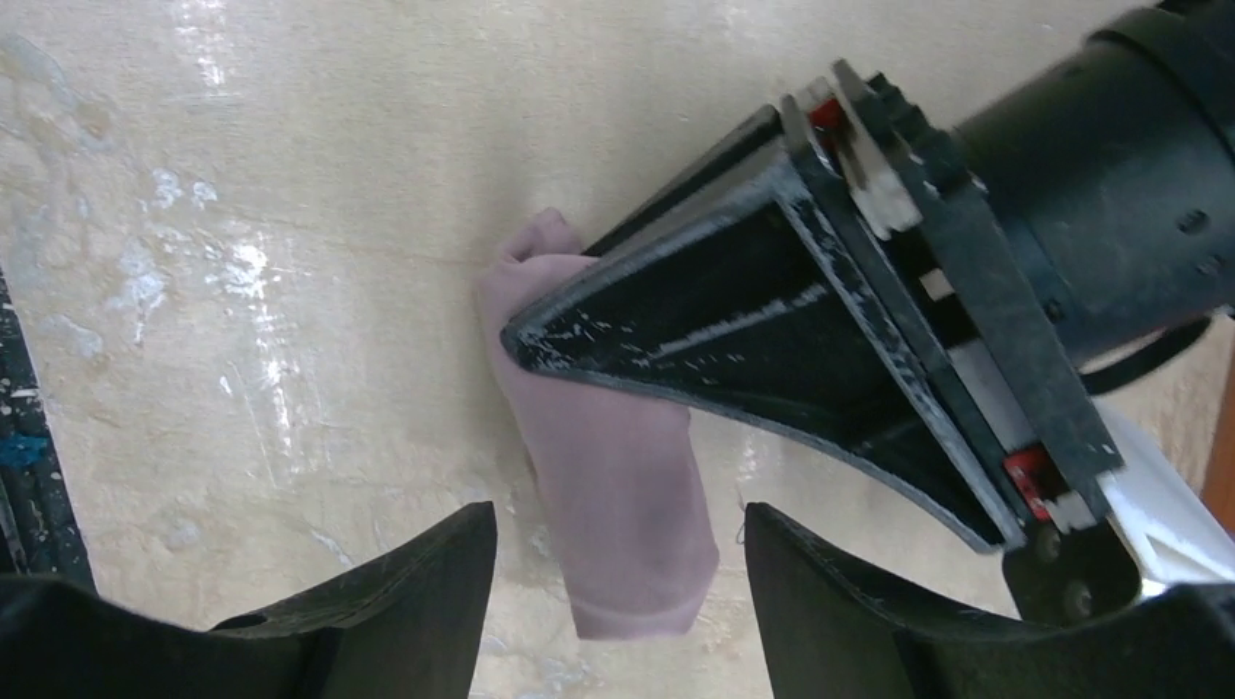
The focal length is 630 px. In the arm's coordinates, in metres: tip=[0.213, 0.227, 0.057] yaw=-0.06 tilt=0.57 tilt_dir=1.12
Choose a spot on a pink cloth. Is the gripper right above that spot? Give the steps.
Pink cloth: pixel (606, 440)
Spot straight below the gripper: (599, 476)
Offset right in the image: about 0.002 m
Offset up in the image: about 0.010 m
Image right, in the arm's axes = (cos(yaw), sin(yaw)) = (cos(-0.06), sin(-0.06)) = (0.998, -0.060)
Image up, in the arm's axes = (-sin(yaw), cos(yaw)) = (0.060, 0.998)
Move = offset right * image right + offset up * image up = 0.002 * (0.998, -0.060) + 0.010 * (0.060, 0.998) = (0.003, 0.010) m
New position = tip + move = (0.213, 0.227) + (0.003, 0.010) = (0.216, 0.237) m
Distance to move = sqrt(0.003^2 + 0.010^2) = 0.010 m
Lined up (within 0.02 m)? 0.010 < 0.02, so yes
